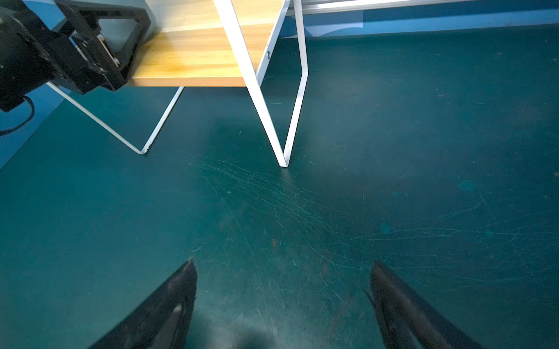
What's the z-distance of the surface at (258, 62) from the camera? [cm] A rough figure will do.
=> 19
